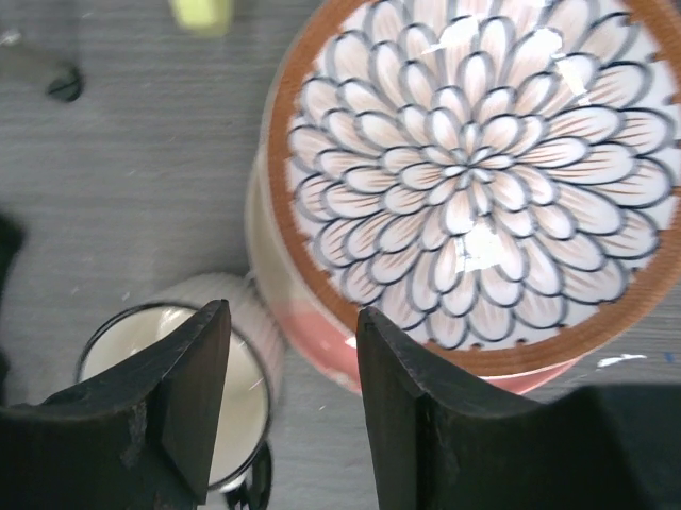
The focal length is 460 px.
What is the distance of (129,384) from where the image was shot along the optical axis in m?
0.079

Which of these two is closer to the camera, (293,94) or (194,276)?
(293,94)

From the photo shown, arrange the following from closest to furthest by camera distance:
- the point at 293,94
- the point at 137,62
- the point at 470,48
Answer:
1. the point at 293,94
2. the point at 470,48
3. the point at 137,62

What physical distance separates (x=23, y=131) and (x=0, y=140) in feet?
0.055

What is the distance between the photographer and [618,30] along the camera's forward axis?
22.5cm

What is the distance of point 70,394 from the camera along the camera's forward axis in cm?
7.4

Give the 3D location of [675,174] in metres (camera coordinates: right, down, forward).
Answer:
(0.154, -0.037, 0.226)

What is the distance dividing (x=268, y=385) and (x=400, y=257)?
9.9 centimetres

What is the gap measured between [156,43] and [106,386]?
24.9cm

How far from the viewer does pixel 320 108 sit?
23.1 centimetres

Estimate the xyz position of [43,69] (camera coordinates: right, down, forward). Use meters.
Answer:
(-0.162, -0.101, 0.237)

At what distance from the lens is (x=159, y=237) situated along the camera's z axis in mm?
278

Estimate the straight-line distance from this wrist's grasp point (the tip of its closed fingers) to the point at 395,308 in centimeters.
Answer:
10.1

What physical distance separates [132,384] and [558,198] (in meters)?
0.230

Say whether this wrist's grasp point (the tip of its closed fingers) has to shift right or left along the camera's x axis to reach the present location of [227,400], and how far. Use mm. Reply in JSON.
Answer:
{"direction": "left", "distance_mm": 34}

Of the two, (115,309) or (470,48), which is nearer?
(470,48)

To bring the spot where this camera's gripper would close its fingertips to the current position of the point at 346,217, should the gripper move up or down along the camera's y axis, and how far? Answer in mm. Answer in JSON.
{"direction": "up", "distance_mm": 40}

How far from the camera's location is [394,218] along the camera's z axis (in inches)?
9.76

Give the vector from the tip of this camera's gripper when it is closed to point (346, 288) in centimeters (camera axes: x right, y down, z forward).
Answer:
(1.8, -0.3, 8.4)

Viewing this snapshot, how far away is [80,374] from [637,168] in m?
0.278

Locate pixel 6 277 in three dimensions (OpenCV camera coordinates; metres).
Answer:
(-0.215, 0.015, 0.277)

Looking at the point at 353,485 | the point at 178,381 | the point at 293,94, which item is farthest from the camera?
the point at 353,485

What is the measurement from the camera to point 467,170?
0.804 ft

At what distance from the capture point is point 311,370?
29.1 cm

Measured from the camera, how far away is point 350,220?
24.2 cm

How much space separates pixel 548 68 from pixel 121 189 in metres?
0.247

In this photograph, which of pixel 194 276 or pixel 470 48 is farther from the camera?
pixel 194 276
